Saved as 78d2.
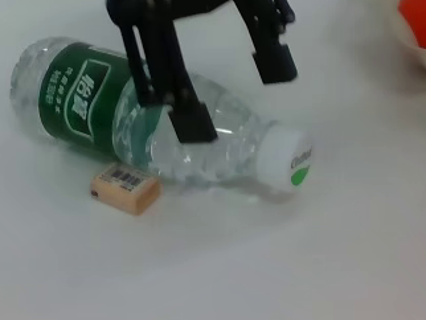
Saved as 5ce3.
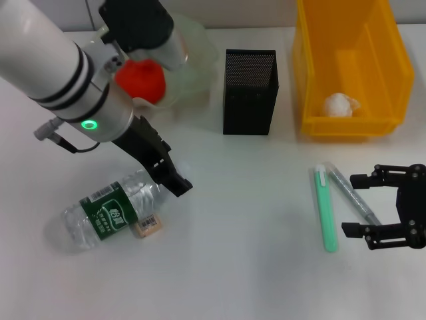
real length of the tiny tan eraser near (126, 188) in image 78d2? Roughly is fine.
around 3 cm
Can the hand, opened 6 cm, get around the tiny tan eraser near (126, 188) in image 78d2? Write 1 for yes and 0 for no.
1
